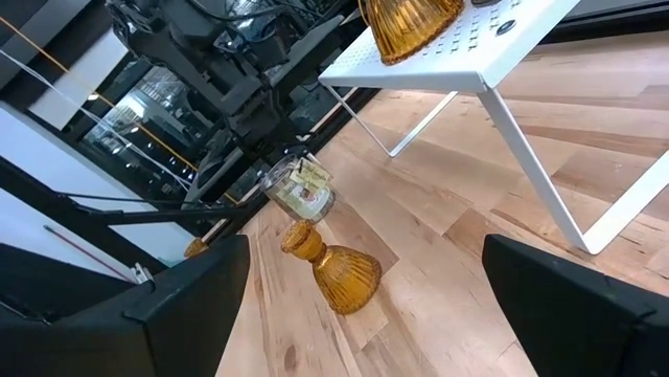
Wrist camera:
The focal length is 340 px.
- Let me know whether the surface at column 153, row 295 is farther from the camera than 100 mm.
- no
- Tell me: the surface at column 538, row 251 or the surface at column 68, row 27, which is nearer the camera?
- the surface at column 538, row 251
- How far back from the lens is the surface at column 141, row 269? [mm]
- about 729 mm
